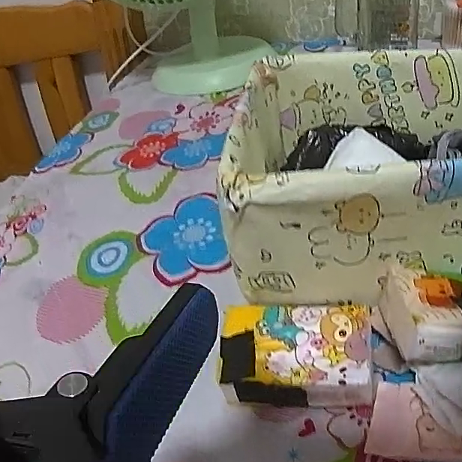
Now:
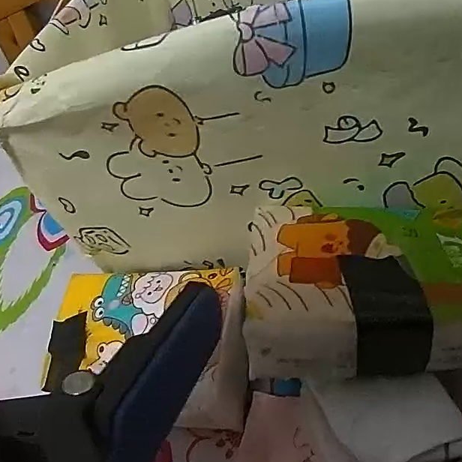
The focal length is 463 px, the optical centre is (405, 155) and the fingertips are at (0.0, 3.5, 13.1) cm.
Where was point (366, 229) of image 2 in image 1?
[458, 283]
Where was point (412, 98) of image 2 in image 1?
out of view
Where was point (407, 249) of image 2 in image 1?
out of view
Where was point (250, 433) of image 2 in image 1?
[379, 405]
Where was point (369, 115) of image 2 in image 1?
out of view
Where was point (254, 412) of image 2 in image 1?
[380, 393]
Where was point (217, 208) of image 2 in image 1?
[365, 267]
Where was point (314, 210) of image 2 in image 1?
[426, 272]
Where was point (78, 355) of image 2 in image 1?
[250, 359]
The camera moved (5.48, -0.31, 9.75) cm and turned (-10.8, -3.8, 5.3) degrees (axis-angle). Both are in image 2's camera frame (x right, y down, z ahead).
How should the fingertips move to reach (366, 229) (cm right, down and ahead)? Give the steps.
Same point in image 1: (458, 283)
Lens distortion: small
Corrected for the turn = (458, 283) rotated by (10.8, 3.8, -5.3) degrees = (495, 187)
Parallax in x = 495 - 366 = 129 px
Pixels from centre = 495 - 405 = 90 px
Depth = (focal length · move right - pixels from centre · move ahead) / parallax = (463 · 5.48 - 90 · 9.75) / 129 = (2537.24 - 877.5) / 129 = 1659.74 / 129 = 12.9 cm
Right of the camera = (x - centre x) · depth / focal length = (366 - 405) · 12.9 / 463 = -1.1 cm
Down from the camera = (y - centre y) · depth / focal length = (229 - 155) · 12.9 / 463 = 2.1 cm
Offset = (right, down, depth) - fingertips = (-1.1, 2.1, 12.9) - (0.0, 3.5, 13.1) = (-1.1, -1.4, -0.2) cm
Would closing now pinch that exact spot? maybe
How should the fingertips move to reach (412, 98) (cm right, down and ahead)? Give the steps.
Same point in image 1: out of view, so can't triangulate
Depth by eye ≈ 11.6 cm
Right of the camera = (x - centre x) · depth / focal length = (412 - 405) · 11.6 / 463 = 0.2 cm
Down from the camera = (y - centre y) · depth / focal length = (98 - 155) · 11.6 / 463 = -1.4 cm
Offset = (right, down, depth) - fingertips = (0.2, -1.4, 11.6) - (0.0, 3.5, 13.1) = (0.2, -4.9, -1.5) cm
Would closing now pinch that exact spot? no
